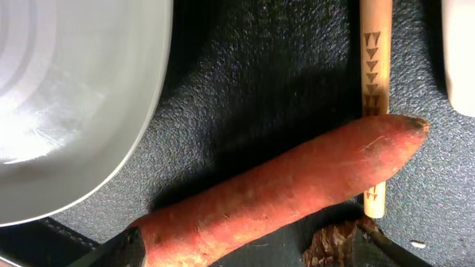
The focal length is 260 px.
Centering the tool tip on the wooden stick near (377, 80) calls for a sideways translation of 3.8cm to the right.
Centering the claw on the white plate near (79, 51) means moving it 5.4cm to the left and 6.3cm up.
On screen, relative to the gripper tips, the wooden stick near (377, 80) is higher.
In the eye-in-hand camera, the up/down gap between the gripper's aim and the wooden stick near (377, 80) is 5.6cm up.
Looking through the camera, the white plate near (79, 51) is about 8.4cm away.
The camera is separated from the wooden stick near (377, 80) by 7.6cm.
